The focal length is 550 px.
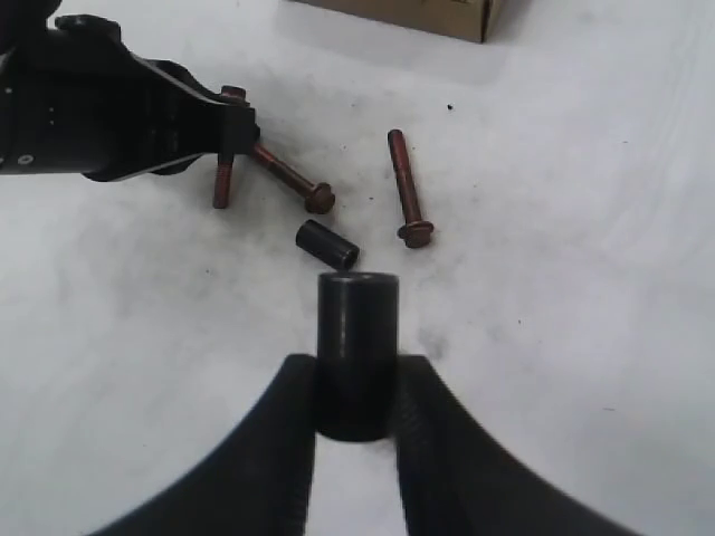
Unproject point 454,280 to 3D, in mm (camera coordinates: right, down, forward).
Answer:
(53, 21, 309)

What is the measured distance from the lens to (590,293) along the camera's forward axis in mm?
293

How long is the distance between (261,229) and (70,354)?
0.141 meters

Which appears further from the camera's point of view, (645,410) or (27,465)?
(27,465)

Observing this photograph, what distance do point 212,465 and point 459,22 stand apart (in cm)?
31.4

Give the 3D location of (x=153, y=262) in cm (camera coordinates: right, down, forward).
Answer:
(-13.1, 1.2, 35.0)

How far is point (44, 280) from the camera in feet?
1.184

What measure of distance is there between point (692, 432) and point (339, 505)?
0.177 meters

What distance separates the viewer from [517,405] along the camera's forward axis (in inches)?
11.15

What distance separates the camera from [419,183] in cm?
33.1

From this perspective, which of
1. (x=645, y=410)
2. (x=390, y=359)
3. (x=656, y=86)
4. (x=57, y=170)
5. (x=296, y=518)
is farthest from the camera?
(x=656, y=86)

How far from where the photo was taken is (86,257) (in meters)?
0.360

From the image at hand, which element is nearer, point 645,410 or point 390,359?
point 390,359

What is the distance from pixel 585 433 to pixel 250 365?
0.182 metres

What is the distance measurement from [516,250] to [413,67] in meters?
0.138

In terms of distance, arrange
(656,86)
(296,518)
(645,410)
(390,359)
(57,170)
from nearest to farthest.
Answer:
(296,518)
(390,359)
(57,170)
(645,410)
(656,86)

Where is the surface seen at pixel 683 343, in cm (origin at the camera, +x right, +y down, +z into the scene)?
(16.2, 5.0, 27.7)

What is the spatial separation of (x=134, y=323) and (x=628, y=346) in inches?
11.08

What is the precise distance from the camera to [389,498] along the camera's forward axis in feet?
0.926

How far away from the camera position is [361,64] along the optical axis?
363mm

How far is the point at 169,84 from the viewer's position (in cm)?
24.9

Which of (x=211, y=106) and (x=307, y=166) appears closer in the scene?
(x=211, y=106)

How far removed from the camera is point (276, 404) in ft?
0.303
